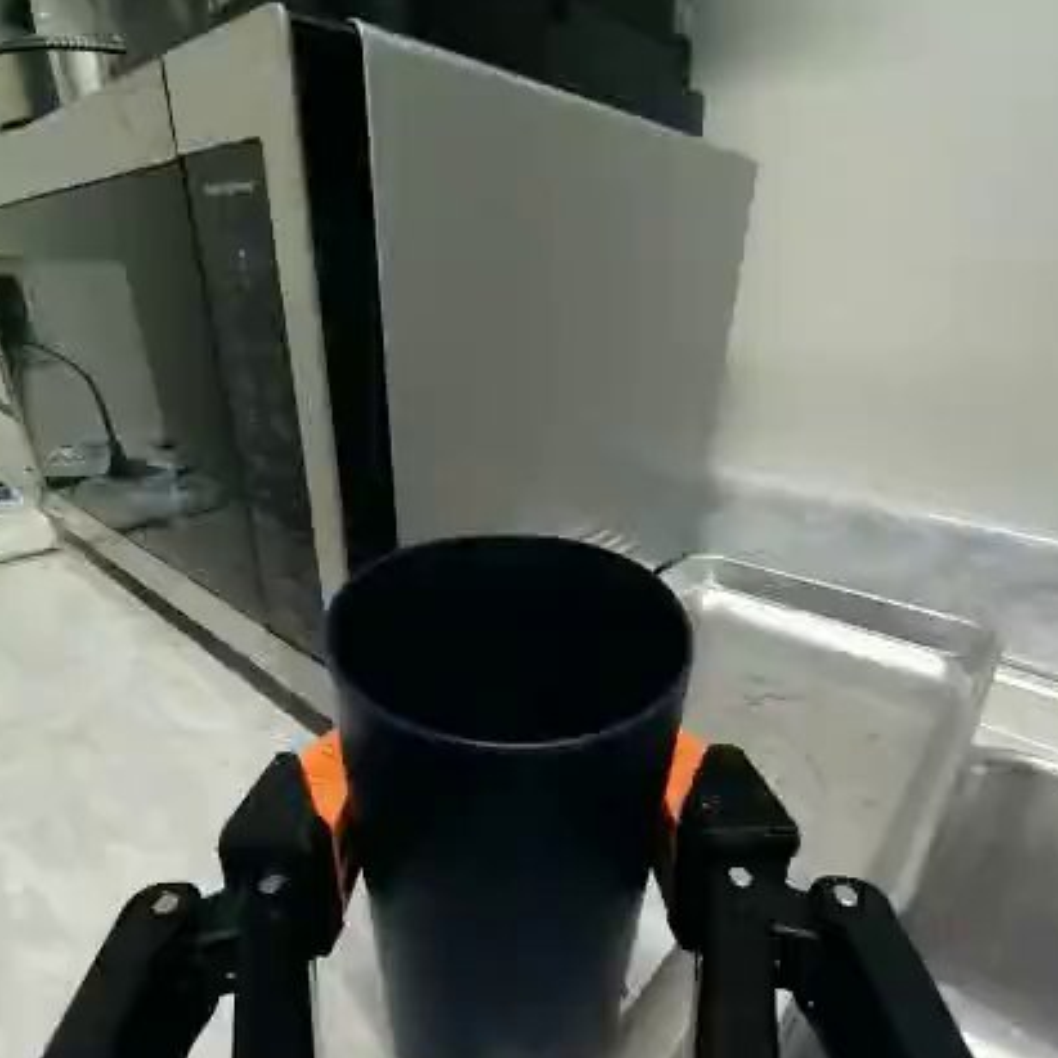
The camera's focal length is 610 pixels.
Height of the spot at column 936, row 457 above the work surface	11 centimeters
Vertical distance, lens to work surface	25 centimeters
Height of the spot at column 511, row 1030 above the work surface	11 centimeters
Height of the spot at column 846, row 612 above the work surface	0 centimeters
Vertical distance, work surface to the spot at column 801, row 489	7 centimeters
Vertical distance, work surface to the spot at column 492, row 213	26 centimeters
